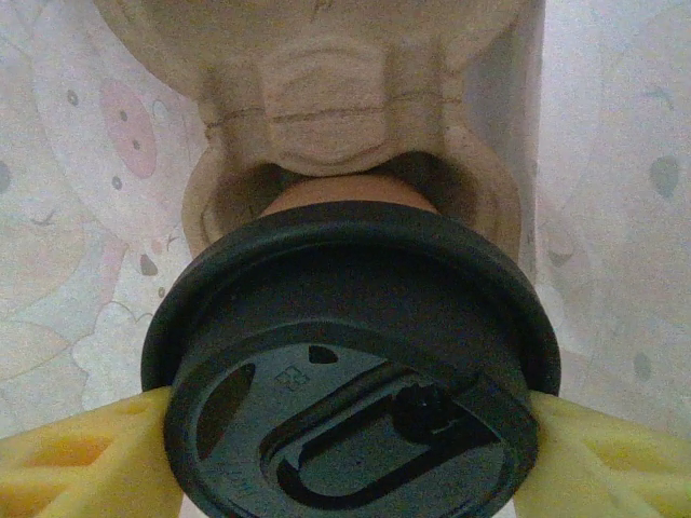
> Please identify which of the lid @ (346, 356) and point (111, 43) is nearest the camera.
The lid @ (346, 356).
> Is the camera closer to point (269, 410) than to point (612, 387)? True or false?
True.
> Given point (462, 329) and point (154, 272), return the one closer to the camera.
Point (462, 329).
